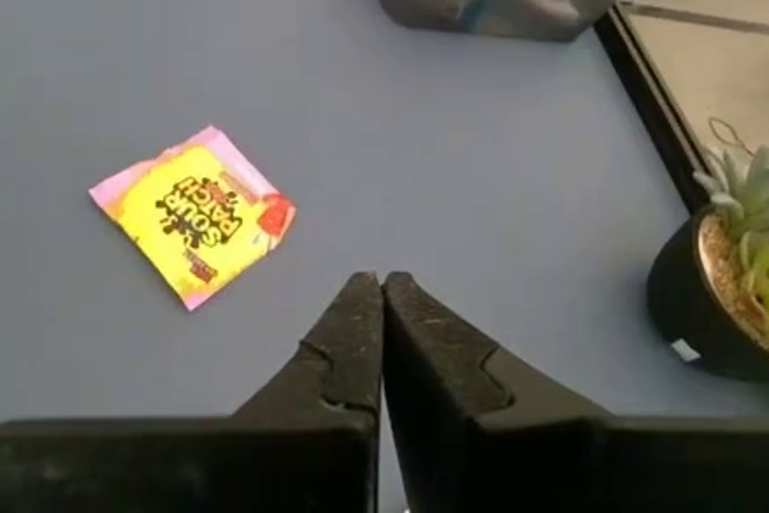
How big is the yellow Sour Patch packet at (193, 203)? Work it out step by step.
Actual size ~ 7.5 cm
Opposite edges: (155, 159), (249, 266)
Size in pixels = sqrt((249 - 155)**2 + (266 - 159)**2) = 142 px
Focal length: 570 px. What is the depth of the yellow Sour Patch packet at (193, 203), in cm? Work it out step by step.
Distance from the camera = focal length * actual size / size in pixels = 570 * 7.5 / 142 = 30.1 cm
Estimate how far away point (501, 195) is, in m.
0.35
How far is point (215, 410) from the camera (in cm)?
24.4
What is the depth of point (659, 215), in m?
0.38
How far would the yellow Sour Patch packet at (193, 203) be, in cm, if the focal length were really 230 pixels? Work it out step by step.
Distance from the camera = focal length * actual size / size in pixels = 230 * 7.5 / 142 = 12.1 cm
